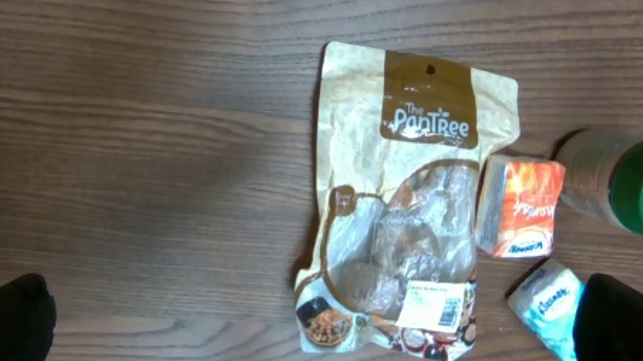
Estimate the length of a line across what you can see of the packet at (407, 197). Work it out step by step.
Real span ≈ 21.4 cm
Edges: (389, 348), (425, 57)
Apparent span = √((425 - 389)² + (348 - 57)²) = 293 px
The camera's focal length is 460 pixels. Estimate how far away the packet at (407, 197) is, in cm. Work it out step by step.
Depth = focal length × real span / apparent span = 460 × 21.4 / 293 = 33.6 cm
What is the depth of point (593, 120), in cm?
36.6
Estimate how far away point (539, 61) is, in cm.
35.4
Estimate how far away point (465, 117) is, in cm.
32.4
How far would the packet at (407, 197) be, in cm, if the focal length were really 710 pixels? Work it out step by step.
Depth = focal length × real span / apparent span = 710 × 21.4 / 293 = 51.9 cm
